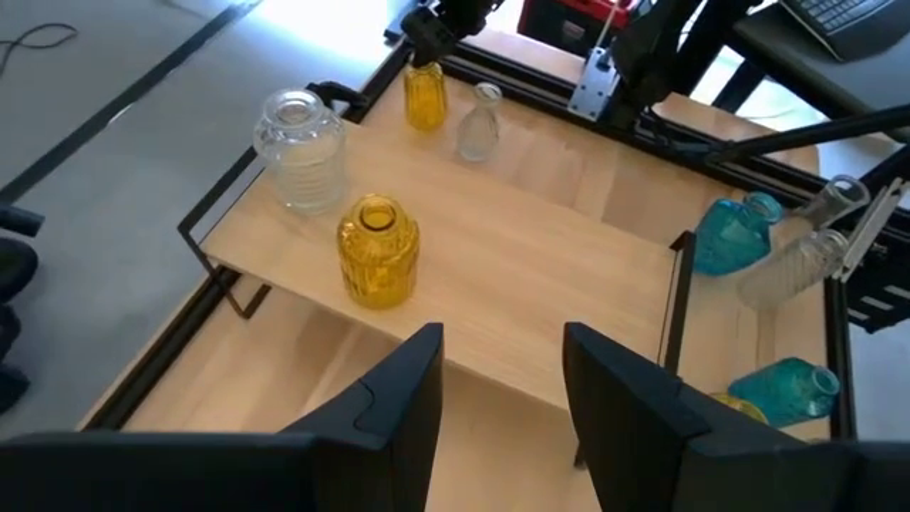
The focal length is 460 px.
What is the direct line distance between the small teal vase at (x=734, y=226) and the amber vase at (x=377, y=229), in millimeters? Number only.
455
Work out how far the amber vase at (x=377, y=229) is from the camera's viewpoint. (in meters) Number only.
0.321
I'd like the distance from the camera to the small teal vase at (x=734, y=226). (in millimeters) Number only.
554
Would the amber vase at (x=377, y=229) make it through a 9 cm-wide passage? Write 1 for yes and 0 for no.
1
